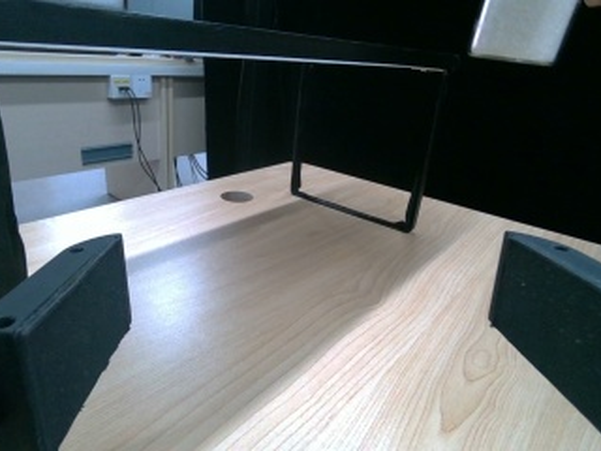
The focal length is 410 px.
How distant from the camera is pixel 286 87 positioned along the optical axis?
5.311 feet

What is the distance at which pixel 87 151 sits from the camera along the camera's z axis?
1509 millimetres

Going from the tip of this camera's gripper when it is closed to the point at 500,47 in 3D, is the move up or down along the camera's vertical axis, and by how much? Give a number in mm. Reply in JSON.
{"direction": "up", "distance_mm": 157}

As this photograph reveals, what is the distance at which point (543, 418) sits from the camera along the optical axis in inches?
11.23

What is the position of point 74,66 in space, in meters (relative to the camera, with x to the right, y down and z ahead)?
(-0.794, -0.558, 1.361)

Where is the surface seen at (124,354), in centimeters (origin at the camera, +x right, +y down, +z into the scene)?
(-13.1, 9.6, 29.4)

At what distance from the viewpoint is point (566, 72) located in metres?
0.987

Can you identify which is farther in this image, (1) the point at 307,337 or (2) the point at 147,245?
(2) the point at 147,245

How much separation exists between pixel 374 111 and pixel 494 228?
0.811 m

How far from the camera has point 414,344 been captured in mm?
345

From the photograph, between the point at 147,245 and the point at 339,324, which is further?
the point at 147,245

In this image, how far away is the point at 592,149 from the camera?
0.985 metres

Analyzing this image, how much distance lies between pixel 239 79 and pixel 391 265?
131.4cm

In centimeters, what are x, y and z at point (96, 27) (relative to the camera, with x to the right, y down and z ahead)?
(-8.2, -8.0, 15.7)

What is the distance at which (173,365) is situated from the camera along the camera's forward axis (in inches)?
11.39

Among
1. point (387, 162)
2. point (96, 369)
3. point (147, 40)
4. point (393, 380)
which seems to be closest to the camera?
point (96, 369)

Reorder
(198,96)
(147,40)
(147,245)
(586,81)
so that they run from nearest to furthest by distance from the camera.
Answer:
(147,40)
(147,245)
(586,81)
(198,96)

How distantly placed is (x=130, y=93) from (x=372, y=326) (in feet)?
4.972

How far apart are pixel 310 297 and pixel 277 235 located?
14.9 cm

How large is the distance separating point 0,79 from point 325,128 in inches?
42.95

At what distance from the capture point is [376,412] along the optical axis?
0.894 ft

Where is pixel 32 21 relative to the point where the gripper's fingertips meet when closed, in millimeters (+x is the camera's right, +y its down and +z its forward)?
(-96, -81, 24)

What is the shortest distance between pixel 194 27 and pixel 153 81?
5.239 feet

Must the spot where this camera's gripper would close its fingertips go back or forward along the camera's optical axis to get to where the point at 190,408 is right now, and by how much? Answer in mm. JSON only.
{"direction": "forward", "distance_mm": 142}

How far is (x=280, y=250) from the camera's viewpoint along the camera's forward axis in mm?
485

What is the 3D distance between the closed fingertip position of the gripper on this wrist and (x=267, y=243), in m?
0.393
